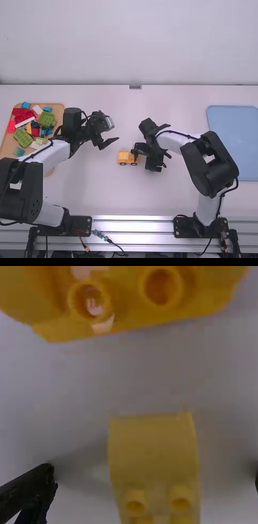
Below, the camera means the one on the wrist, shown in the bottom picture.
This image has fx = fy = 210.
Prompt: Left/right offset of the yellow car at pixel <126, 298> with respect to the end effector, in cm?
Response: left: 0.7

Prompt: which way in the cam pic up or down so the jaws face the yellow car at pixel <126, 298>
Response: up

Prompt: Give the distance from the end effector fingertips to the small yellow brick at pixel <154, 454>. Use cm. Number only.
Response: 2.8

